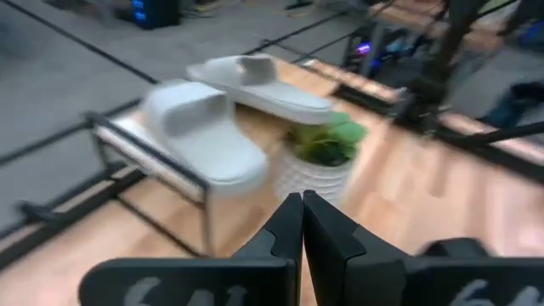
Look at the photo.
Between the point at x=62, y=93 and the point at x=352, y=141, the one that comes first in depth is the point at x=352, y=141.
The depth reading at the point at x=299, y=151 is 0.43 m.
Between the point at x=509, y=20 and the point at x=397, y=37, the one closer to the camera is the point at x=509, y=20.
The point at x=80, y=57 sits 2.44 m from the camera.
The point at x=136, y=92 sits 2.17 m from the camera.
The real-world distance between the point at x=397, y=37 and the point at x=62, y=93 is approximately 2.92 m.
